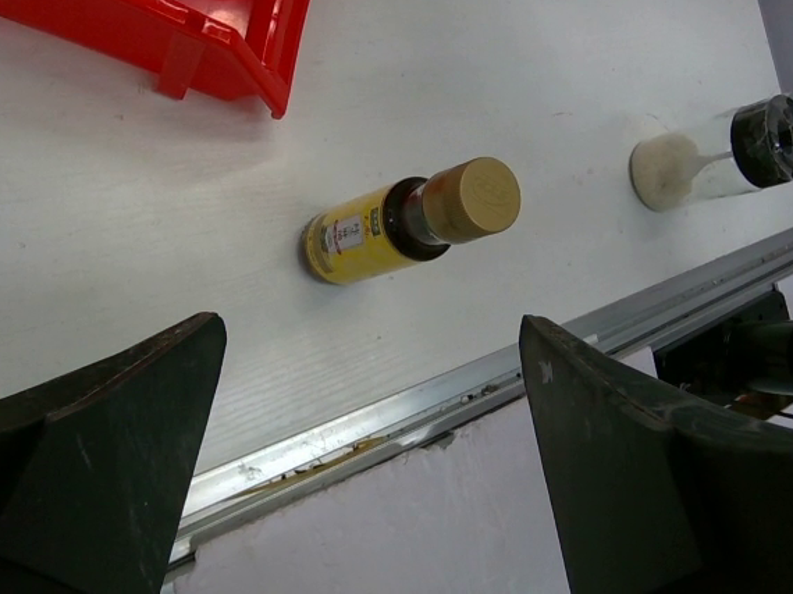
<question>Is the tan cap @ x=472, y=201's width under 2 inches?</question>
<answer>yes</answer>
<question>How far is the slim yellow-labelled bottle @ x=401, y=226 from the tan cap @ x=472, y=201 (inches)?</question>
<answer>1.7 inches</answer>
<question>Which is the far one, the tan cap @ x=472, y=201 or the slim yellow-labelled bottle @ x=401, y=226?</question>
<answer>the slim yellow-labelled bottle</answer>
